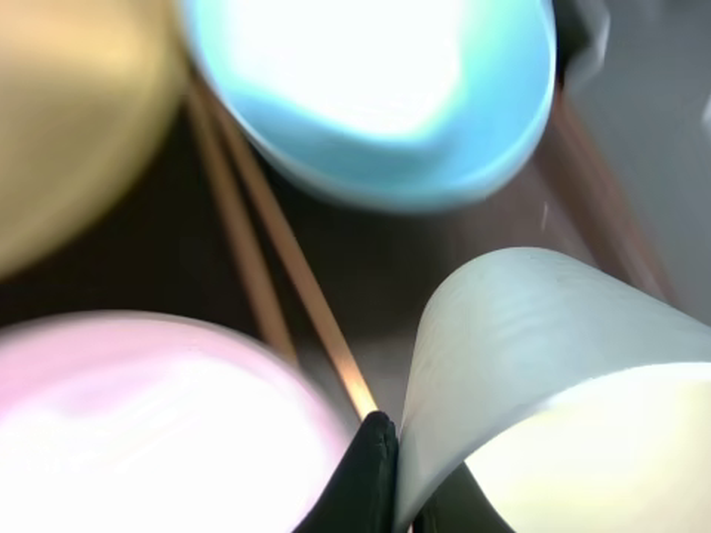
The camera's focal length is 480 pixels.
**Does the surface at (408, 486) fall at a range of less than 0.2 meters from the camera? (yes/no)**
yes

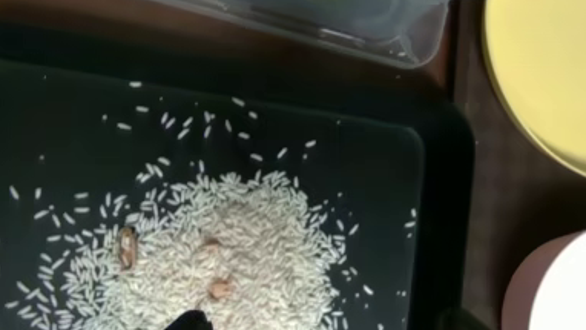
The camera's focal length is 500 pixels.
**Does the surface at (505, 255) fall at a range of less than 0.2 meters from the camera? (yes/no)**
no

